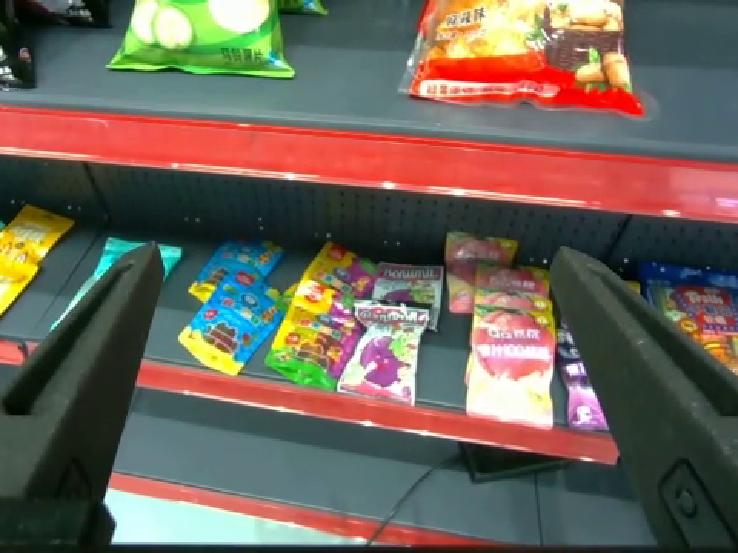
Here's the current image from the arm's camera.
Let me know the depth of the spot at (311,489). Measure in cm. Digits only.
98.6
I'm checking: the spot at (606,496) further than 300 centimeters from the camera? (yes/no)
No
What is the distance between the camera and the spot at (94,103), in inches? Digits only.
15.9
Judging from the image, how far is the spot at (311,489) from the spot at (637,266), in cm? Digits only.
70.8
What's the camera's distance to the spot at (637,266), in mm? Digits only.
844
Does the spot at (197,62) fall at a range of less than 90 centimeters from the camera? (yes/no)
Yes
